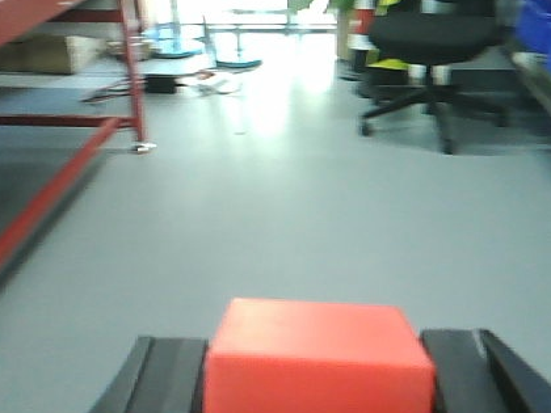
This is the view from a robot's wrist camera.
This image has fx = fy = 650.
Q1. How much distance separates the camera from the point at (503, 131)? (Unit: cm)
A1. 265.6 centimeters

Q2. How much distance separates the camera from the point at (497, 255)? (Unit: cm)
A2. 187.3 centimeters

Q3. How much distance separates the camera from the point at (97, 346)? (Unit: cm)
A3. 162.3 centimeters

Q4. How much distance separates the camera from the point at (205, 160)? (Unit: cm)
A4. 255.6 centimeters

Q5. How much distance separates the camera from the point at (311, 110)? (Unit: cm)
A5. 297.3 centimeters

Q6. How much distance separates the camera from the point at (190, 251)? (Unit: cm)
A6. 197.9 centimeters

